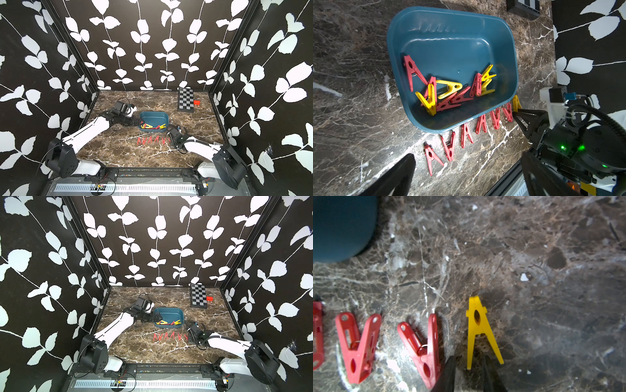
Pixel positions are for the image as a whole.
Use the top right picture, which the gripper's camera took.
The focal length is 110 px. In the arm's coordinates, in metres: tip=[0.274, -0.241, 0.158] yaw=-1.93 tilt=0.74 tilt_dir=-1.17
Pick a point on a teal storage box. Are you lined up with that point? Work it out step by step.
Teal storage box: at (448, 51)
Spot straight below the gripper: (439, 133)
Gap right in the picture ≈ 0.042 m
Gap up in the picture ≈ 0.138 m
Picture right, in the arm's axes = (cos(yaw), sin(yaw)) = (cos(-1.93), sin(-1.93)) = (-0.352, -0.936)
Picture up, in the arm's axes = (-sin(yaw), cos(yaw)) = (0.936, -0.352)
Move = gap right × picture right + gap up × picture up = 0.042 × (-0.352, -0.936) + 0.138 × (0.936, -0.352) = (0.114, -0.088) m
Target = tip + move = (0.274, -0.241) + (0.114, -0.088) = (0.388, -0.329) m
Length of the move = √(0.114² + (-0.088)²) = 0.144 m
Lined up (within 0.02 m)? 0.144 ≥ 0.02, so no
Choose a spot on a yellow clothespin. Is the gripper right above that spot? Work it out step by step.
Yellow clothespin: at (515, 103)
Spot straight below the gripper: (439, 133)
Gap right in the picture ≈ 0.272 m
Gap up in the picture ≈ 0.027 m
Picture right, in the arm's axes = (cos(yaw), sin(yaw)) = (cos(-1.93), sin(-1.93)) = (-0.352, -0.936)
Picture up, in the arm's axes = (-sin(yaw), cos(yaw)) = (0.936, -0.352)
Move = gap right × picture right + gap up × picture up = 0.272 × (-0.352, -0.936) + 0.027 × (0.936, -0.352) = (-0.070, -0.264) m
Target = tip + move = (0.274, -0.241) + (-0.070, -0.264) = (0.204, -0.505) m
Length of the move = √((-0.070)² + (-0.264)²) = 0.273 m
Lined up (within 0.02 m)? 0.273 ≥ 0.02, so no
